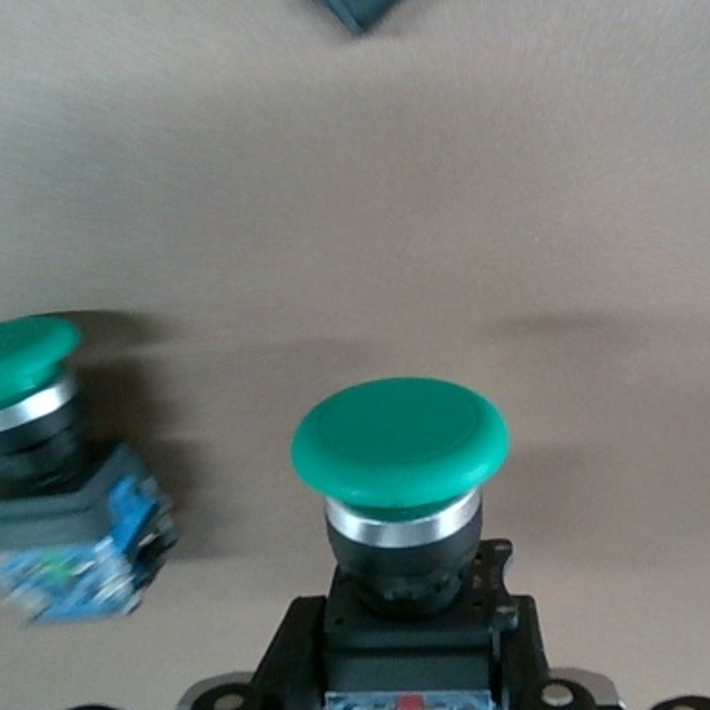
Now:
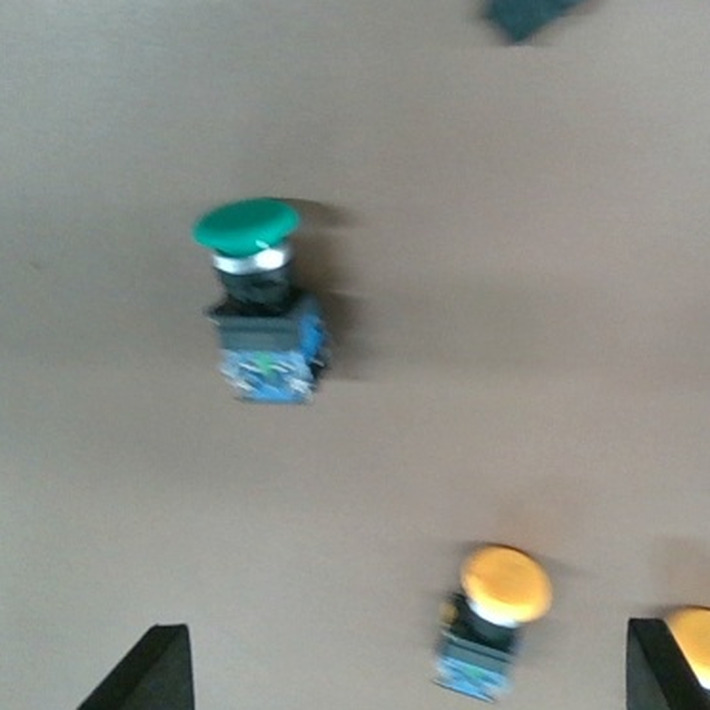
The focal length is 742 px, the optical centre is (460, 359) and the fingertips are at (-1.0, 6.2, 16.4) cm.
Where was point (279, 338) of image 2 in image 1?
[70, 528]
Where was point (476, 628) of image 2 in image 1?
out of view
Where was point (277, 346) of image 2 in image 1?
[70, 539]
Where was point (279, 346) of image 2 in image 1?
[73, 539]
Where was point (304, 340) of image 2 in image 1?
[120, 516]
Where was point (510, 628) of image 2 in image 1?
out of view
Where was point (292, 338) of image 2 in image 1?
[93, 520]
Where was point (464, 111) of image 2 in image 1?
[304, 149]
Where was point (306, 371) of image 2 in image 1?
[123, 564]
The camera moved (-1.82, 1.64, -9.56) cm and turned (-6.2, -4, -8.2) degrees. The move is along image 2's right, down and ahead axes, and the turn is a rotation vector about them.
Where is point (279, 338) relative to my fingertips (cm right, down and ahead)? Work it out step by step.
Match in image 1: (70, 528)
Lens distortion: small
Without the rotation = (70, 528) rotated by (6.2, 4, 8.2) degrees = (125, 391)
Shift in x = 125 − 279 = -154 px
Pixels from centre = 125 − 460 = -335 px
Depth = (focal length × move right − pixels from centre × move ahead) ÷ shift = (742 × (-1.82) − (-335) × (-9.56)) ÷ (-154) = (-1350.44 − 3202.6) ÷ (-154) = -4553.04 ÷ (-154) = 29.6 cm
Right of the camera = (x − centre x) × depth ÷ focal length = (279 − 460) × 29.6 ÷ 742 = -7.2 cm
Down from the camera = (y − centre y) × depth ÷ focal length = (338 − 359) × 29.6 ÷ 742 = -0.8 cm
From the fingertips = (right, down, depth) − fingertips = (-7.2, -0.8, 29.6) − (-1.0, 6.2, 16.4) = (-6.2, -7.0, 13.2) cm
If I closed now, would that point be between the fingertips? no
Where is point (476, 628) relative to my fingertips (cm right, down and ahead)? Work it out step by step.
Match in image 1: out of view, so can't triangulate
Depth by eye ≈ 35.1 cm
Right of the camera = (x − centre x) × depth ÷ focal length = (476 − 460) × 35.1 ÷ 742 = 0.8 cm
Down from the camera = (y − centre y) × depth ÷ focal length = (628 − 359) × 35.1 ÷ 742 = 12.7 cm
From the fingertips = (right, down, depth) − fingertips = (0.8, 12.7, 35.1) − (-1.0, 6.2, 16.4) = (1.8, 6.5, 18.7) cm
If I closed now, would that point be between the fingertips? no
